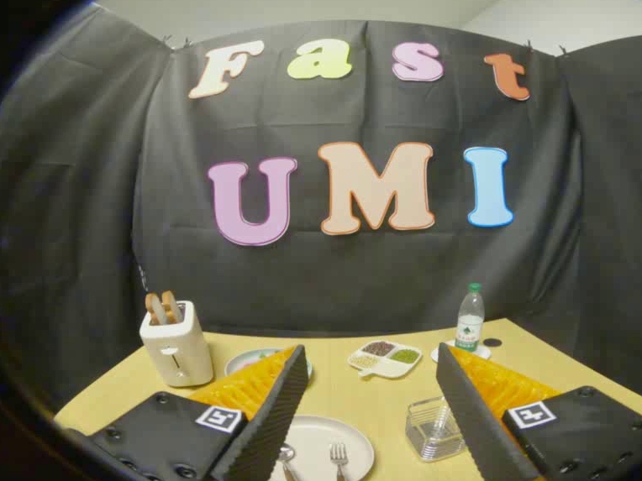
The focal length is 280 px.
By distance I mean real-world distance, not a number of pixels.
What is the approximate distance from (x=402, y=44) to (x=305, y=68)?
383 millimetres

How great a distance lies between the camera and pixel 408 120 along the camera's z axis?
78.7 centimetres

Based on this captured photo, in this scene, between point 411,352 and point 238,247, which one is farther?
point 238,247

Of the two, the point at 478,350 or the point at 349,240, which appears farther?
the point at 349,240

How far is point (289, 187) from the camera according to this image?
2.798 ft

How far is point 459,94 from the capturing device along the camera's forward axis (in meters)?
0.754

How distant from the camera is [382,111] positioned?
793 mm

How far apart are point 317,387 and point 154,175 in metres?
0.970

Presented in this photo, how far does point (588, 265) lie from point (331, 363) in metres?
1.004

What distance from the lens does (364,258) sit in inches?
33.79

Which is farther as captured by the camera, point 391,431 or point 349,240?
point 349,240

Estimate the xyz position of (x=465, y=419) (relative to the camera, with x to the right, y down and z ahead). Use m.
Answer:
(0.052, 0.082, 0.075)

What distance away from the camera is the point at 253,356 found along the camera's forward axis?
0.668 metres

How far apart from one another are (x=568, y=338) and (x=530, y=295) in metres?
0.330

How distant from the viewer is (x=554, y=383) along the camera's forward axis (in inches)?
14.28

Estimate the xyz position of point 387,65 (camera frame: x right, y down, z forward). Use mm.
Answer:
(197, -718, 768)

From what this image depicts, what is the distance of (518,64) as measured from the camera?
2.243ft

